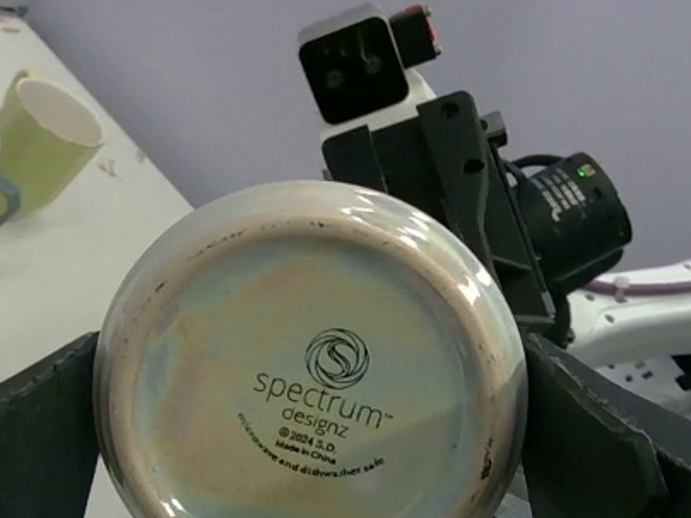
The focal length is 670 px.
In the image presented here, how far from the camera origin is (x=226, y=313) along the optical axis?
125 millimetres

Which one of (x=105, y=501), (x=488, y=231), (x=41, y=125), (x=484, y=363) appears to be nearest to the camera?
(x=484, y=363)

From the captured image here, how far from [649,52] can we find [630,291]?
42.7cm

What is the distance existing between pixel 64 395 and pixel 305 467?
0.046 m

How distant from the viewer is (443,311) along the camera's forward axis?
0.121m

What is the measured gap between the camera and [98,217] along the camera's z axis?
0.704 metres

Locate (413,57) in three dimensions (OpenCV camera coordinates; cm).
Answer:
(3.0, -9.0, 30.0)

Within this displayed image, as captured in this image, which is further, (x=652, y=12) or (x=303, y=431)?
(x=652, y=12)

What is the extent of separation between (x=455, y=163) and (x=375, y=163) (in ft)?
0.111

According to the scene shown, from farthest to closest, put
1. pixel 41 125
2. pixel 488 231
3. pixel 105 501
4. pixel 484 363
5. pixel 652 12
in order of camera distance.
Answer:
pixel 652 12 > pixel 41 125 > pixel 105 501 > pixel 488 231 > pixel 484 363

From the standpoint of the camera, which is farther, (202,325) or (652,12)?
(652,12)

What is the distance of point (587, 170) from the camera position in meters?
0.338

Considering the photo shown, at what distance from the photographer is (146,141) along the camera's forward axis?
3.047 ft

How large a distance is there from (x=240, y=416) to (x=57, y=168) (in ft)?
1.667

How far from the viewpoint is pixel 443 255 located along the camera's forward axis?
0.123m

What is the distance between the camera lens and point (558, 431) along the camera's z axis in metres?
0.105

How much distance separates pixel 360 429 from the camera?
0.126 meters

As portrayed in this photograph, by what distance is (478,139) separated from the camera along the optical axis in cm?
24.5

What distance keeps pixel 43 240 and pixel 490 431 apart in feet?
1.926

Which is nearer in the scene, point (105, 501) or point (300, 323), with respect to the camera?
point (300, 323)

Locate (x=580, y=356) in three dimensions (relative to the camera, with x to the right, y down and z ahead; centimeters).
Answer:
(14.6, 6.1, 41.4)

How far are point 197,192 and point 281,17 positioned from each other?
25.9 cm

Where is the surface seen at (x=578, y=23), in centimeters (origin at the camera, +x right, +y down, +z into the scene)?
(26.6, -26.9, 75.8)
